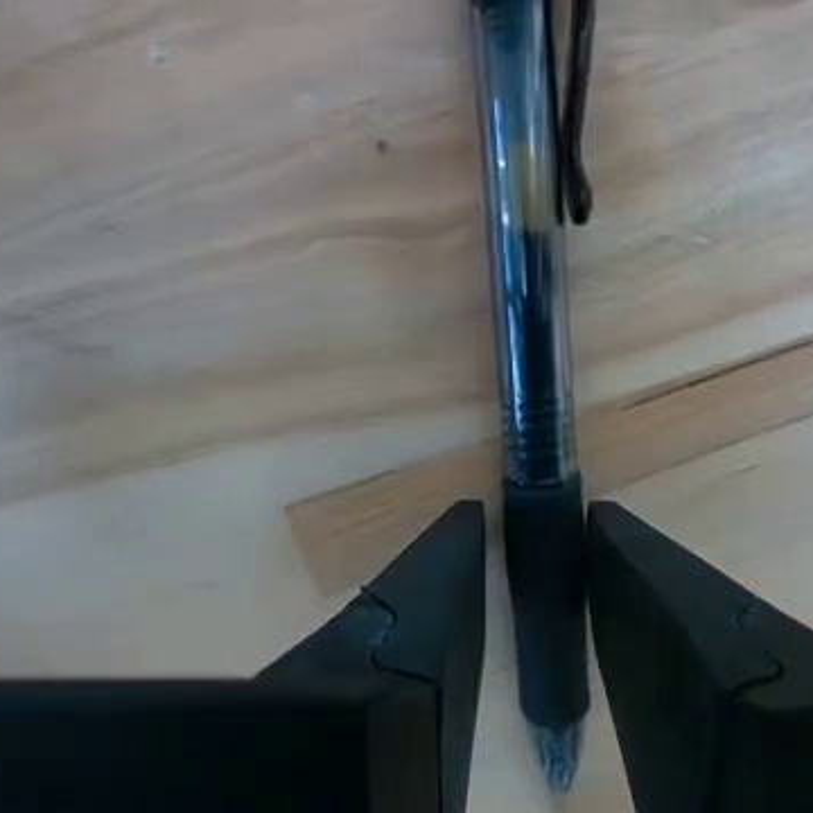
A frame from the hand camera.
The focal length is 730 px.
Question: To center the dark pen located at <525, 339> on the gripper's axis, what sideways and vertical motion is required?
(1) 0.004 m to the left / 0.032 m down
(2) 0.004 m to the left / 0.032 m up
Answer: (2)

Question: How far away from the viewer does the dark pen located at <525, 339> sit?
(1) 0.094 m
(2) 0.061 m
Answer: (1)

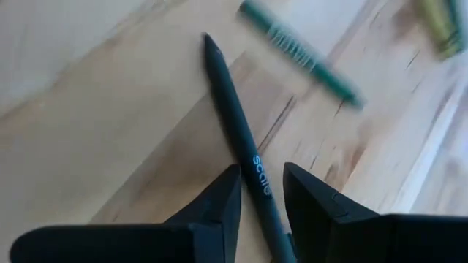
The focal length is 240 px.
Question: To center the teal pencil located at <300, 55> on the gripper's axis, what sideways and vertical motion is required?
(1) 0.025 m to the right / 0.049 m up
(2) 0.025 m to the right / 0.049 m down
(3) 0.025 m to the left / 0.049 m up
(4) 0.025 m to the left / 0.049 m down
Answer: (1)

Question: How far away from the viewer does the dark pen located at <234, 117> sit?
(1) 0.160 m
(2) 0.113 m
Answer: (2)

